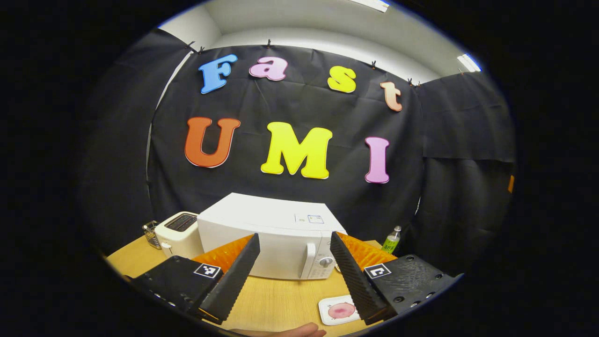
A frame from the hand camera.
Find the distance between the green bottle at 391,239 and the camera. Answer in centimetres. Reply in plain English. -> Somewhere near 44.1 cm.
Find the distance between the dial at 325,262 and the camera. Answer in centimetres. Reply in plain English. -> Somewhere near 34.1 cm.
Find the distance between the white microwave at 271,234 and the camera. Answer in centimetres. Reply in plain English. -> Somewhere near 31.8 cm.
